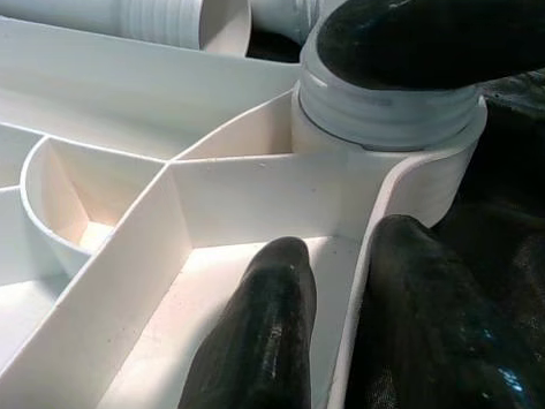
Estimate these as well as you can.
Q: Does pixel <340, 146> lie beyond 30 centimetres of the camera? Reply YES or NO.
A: NO
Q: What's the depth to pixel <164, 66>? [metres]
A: About 0.151 metres
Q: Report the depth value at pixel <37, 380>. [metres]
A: About 0.090 metres
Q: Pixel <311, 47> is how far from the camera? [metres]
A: About 0.114 metres
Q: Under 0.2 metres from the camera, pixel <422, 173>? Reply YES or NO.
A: YES
